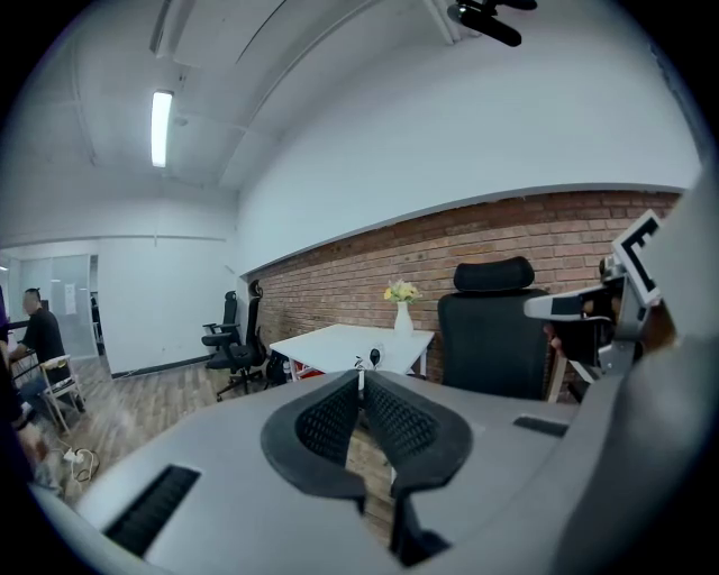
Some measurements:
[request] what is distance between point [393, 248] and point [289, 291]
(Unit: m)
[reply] about 1.34 m
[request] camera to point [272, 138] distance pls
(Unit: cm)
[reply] about 173 cm
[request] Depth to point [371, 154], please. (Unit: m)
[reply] about 0.95 m
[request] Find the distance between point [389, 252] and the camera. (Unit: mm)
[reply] about 1088 mm
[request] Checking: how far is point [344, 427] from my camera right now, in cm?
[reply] about 8 cm
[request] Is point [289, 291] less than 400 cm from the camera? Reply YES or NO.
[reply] YES
